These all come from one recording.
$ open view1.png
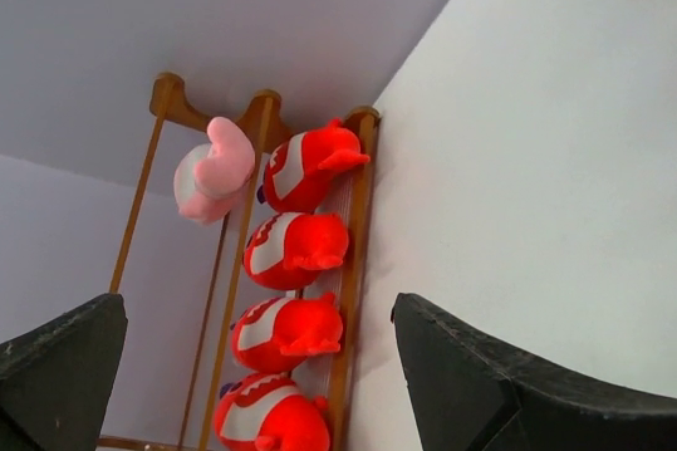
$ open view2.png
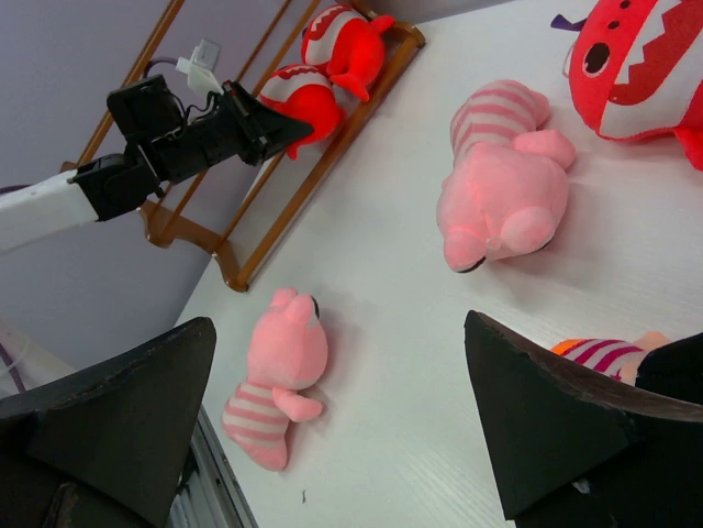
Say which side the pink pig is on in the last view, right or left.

right

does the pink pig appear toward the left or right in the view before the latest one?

left

